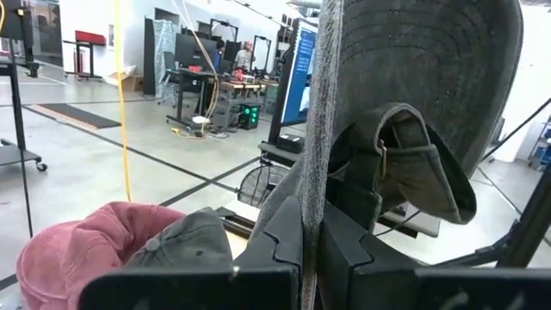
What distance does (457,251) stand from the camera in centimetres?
253.8

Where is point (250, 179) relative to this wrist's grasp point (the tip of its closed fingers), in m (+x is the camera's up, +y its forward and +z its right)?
(-0.161, 2.210, -0.239)

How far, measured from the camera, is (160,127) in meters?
4.395

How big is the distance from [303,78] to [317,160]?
113.6 cm

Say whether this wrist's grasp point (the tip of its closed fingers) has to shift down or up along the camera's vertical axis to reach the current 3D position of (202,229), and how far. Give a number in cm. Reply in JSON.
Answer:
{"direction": "down", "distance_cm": 6.5}

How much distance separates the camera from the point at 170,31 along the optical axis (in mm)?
5227

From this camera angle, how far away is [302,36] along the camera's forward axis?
1069 millimetres

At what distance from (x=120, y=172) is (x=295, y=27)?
8.625 feet

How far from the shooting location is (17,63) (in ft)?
7.304

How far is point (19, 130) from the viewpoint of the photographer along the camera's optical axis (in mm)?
2589

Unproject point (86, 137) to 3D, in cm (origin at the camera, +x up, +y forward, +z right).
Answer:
(26.5, 358.6, -248.0)

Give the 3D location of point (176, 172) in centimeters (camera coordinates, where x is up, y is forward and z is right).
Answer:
(-16.8, 315.3, -115.1)

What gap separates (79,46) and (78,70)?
446 mm

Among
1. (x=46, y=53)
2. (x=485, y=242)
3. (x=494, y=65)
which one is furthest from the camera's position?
(x=46, y=53)

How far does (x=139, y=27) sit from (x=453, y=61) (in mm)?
6547

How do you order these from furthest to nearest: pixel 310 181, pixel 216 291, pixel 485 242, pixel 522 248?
pixel 485 242 > pixel 522 248 > pixel 310 181 > pixel 216 291

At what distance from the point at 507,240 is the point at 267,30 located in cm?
576.8

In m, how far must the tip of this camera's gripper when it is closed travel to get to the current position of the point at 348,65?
0.092

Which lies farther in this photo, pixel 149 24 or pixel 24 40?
pixel 149 24

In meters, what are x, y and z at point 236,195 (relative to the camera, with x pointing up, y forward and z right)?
(-0.389, 2.918, -0.432)

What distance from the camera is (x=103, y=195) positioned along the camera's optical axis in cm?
247.4

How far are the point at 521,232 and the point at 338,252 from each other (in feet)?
2.275

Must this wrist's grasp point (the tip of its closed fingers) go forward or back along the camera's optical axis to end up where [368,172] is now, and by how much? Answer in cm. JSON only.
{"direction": "forward", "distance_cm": 2.9}

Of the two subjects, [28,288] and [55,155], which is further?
[55,155]

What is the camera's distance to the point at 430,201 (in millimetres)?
157

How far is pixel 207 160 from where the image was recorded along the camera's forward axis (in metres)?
3.609
